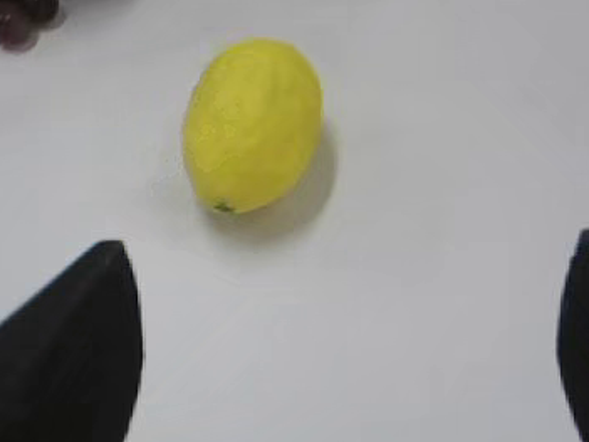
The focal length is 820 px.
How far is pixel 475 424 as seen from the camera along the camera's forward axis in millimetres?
328

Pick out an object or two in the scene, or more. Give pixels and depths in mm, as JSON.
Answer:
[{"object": "lemon", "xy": [255, 126], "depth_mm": 327}]

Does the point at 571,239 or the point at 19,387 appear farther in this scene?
the point at 571,239

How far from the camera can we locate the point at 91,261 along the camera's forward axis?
0.114m

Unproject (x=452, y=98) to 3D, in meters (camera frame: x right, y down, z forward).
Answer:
(0.078, -0.061, 0.402)

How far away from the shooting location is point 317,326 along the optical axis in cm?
34.9

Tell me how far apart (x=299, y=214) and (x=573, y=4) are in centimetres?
19.5

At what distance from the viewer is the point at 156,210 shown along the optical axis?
378 mm

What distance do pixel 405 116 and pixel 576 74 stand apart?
0.093 m

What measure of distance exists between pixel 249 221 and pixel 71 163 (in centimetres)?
8.8

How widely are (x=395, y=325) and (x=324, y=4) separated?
0.183 meters

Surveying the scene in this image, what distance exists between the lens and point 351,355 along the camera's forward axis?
343 mm

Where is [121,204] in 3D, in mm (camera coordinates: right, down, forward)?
(-77, -8, 379)

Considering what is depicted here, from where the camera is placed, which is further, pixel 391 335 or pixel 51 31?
pixel 51 31

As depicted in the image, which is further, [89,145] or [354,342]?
[89,145]

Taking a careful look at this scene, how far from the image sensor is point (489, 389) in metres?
0.334

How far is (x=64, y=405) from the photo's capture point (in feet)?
0.324

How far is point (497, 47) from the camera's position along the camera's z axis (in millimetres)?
416
